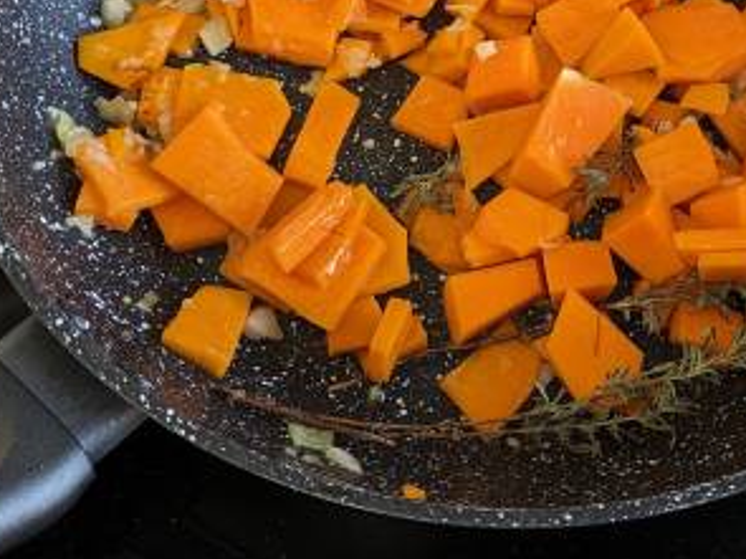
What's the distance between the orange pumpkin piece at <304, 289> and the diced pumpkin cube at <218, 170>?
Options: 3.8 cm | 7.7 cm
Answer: 3.8 cm
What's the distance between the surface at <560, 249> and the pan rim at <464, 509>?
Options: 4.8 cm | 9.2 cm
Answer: 9.2 cm
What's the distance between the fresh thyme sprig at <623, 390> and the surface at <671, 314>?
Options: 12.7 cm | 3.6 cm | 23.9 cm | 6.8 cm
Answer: 3.6 cm
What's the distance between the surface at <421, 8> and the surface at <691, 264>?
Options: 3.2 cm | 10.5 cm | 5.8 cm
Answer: 10.5 cm
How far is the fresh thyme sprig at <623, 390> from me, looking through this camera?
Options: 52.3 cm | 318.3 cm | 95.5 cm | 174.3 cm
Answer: 52.3 cm
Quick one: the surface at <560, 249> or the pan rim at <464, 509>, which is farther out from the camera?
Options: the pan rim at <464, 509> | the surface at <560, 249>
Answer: the surface at <560, 249>
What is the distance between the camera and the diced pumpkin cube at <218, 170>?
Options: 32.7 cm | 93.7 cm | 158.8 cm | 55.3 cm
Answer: 55.3 cm
